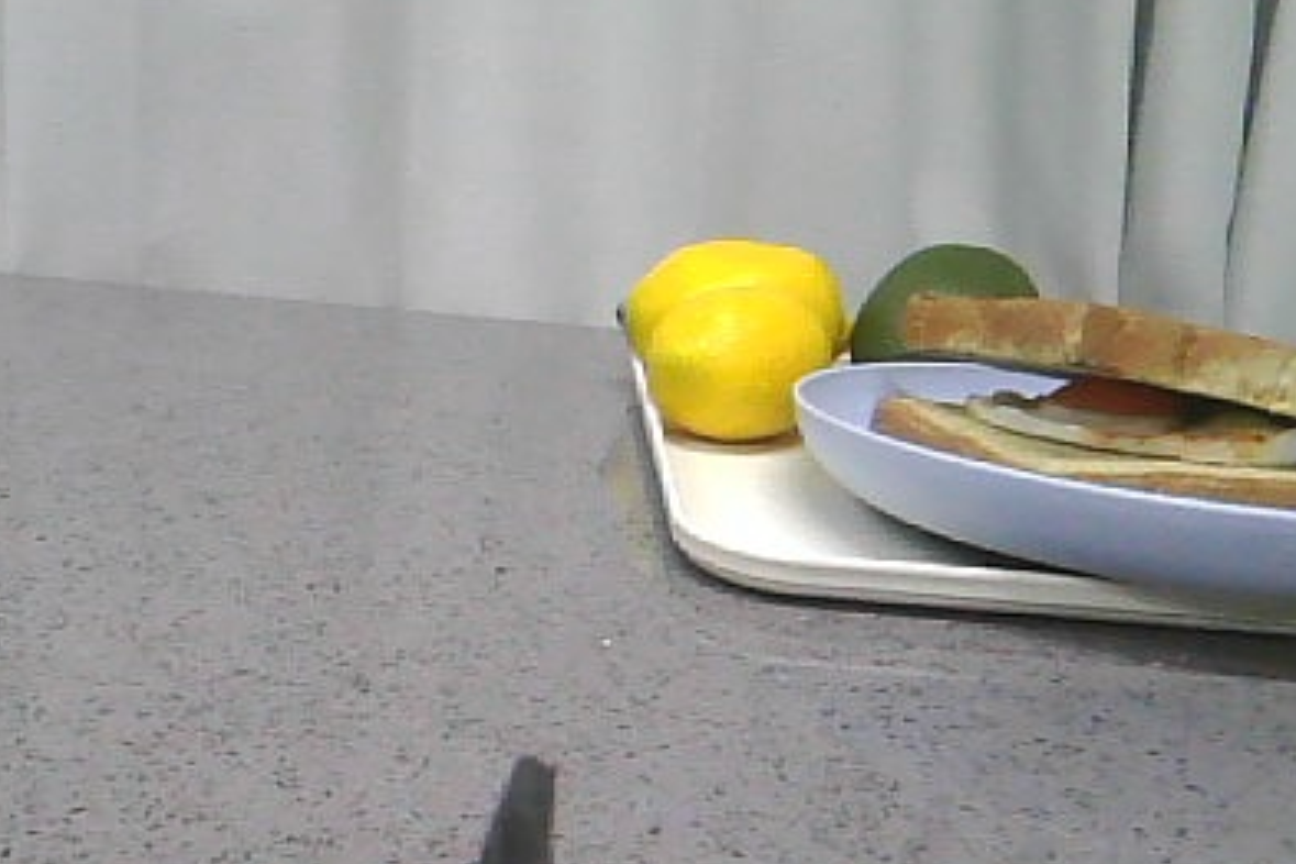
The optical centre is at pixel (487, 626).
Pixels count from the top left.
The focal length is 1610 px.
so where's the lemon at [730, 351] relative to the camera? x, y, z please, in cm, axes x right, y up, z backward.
(8.5, 9.6, -56.7)
